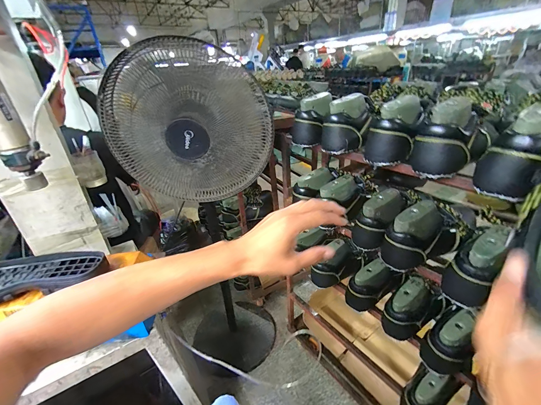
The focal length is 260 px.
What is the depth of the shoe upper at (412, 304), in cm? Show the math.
Edge pixels: (387, 335), (434, 288)
Real size ≈ 16.2 cm
Size in pixels = sqrt((434 - 387)^2 + (335 - 288)^2) = 66 px
Depth = focal length * real size / size in pixels = 260 * 16.2 / 66 = 63.8 cm
